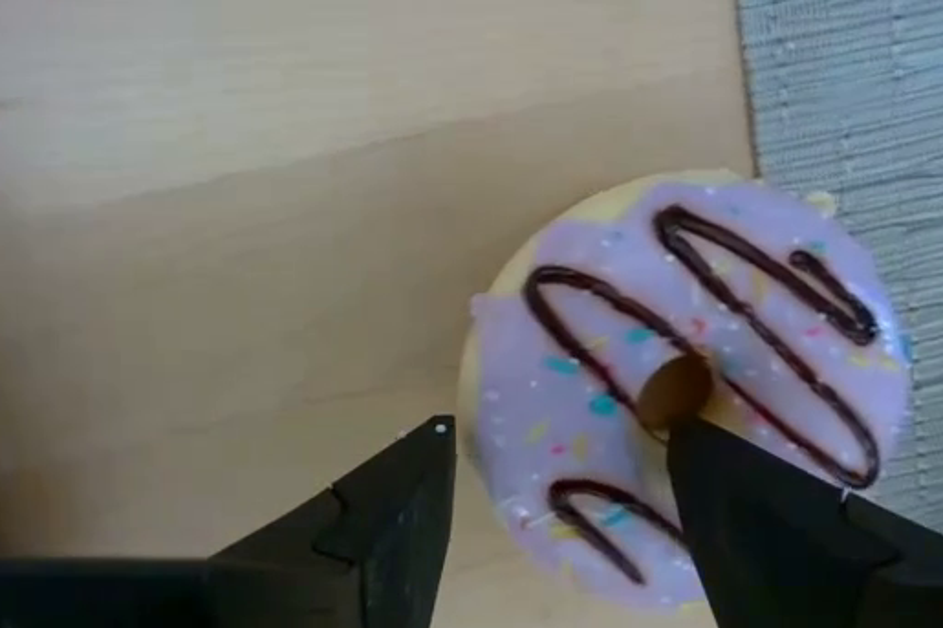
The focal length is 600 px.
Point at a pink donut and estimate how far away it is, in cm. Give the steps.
Location: (694, 262)
Endpoints: (492, 499), (864, 251)
Size in the image = sqrt((864 - 492)^2 + (499 - 251)^2) = 447 px
True size ≈ 7.6 cm
Distance from the camera = focal length * true size / size in the image = 600 * 7.6 / 447 = 10.2 cm
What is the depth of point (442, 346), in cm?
12.4
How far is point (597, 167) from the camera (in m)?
0.12
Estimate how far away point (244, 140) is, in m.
0.11
